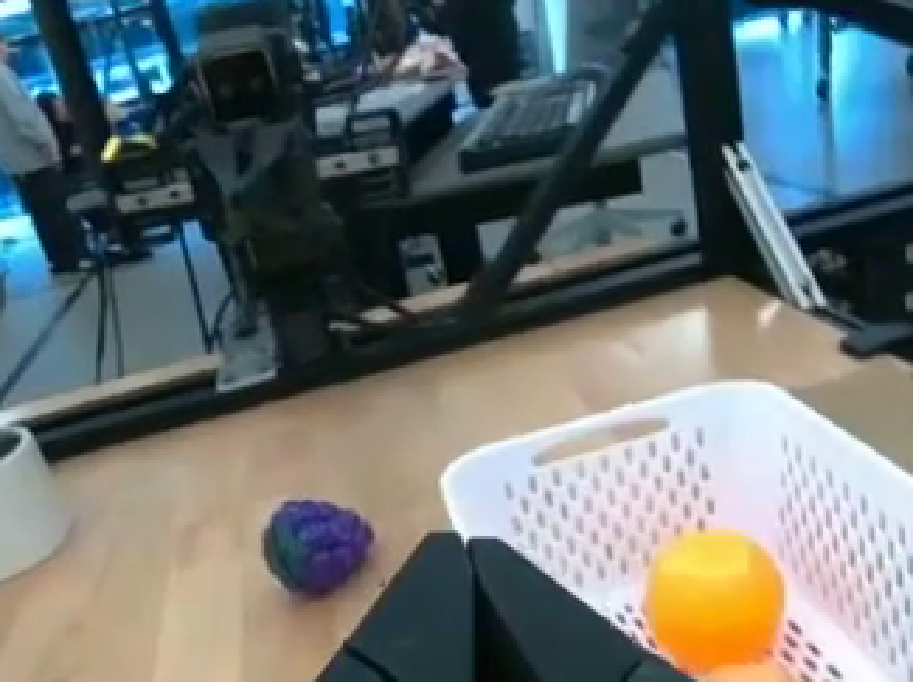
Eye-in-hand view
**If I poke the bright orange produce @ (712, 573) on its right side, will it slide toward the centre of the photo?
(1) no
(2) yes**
2

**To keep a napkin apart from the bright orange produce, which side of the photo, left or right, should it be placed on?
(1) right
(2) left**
2

